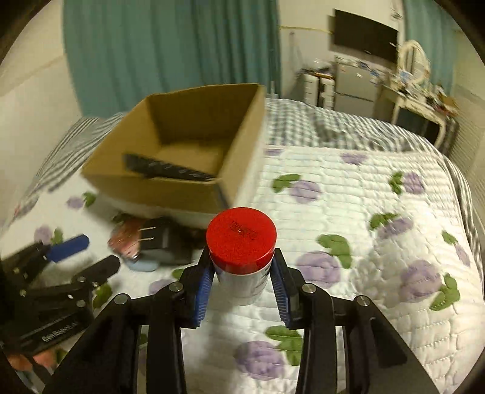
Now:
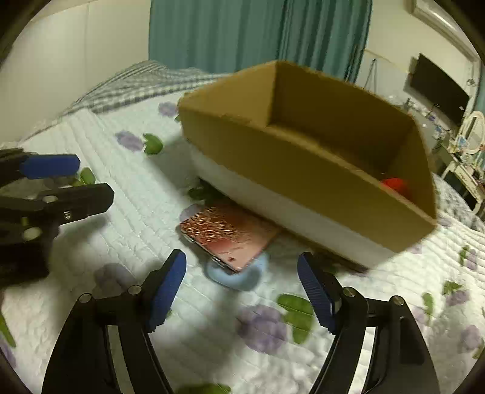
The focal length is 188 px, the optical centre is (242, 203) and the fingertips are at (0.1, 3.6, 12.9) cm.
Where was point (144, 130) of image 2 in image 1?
[83, 190]
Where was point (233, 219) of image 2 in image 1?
[133, 227]
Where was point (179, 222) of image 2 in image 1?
[107, 240]
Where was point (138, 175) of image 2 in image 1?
[83, 222]
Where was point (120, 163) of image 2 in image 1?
[71, 221]
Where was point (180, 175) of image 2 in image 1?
[107, 211]
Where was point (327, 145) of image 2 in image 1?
[206, 142]
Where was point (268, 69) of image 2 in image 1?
[141, 106]
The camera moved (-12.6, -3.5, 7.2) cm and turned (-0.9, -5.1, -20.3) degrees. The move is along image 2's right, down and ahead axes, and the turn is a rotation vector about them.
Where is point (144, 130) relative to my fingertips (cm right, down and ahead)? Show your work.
In image 1: (83, 190)
Lens distortion: too large to triangulate
Depth by eye ≈ 22.1 cm
Right of the camera ≈ -13.6 cm
Down from the camera ≈ -10.2 cm
From the fingertips = (right, down, depth) - fingertips = (-13.6, -10.2, 22.1) - (0.1, 3.6, 12.9) = (-13.7, -13.8, 9.2) cm
Between the fingers? no
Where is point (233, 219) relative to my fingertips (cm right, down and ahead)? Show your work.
In image 1: (133, 227)
Lens distortion: too large to triangulate
Depth by eye ≈ 17.0 cm
Right of the camera = (x - centre x) · depth / focal length = (233 - 242) · 17.0 / 188 = -0.8 cm
Down from the camera = (y - centre y) · depth / focal length = (219 - 203) · 17.0 / 188 = 1.4 cm
From the fingertips = (right, down, depth) - fingertips = (-0.8, 1.4, 17.0) - (0.1, 3.6, 12.9) = (-0.9, -2.2, 4.1) cm
Between the fingers? no
